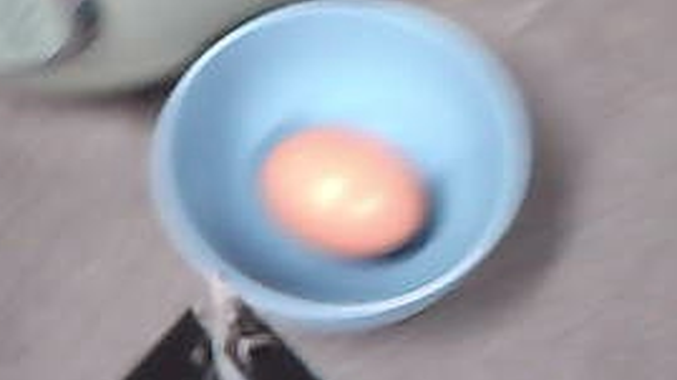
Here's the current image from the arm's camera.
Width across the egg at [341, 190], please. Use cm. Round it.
approximately 6 cm

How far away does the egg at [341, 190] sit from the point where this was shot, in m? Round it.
approximately 0.39 m

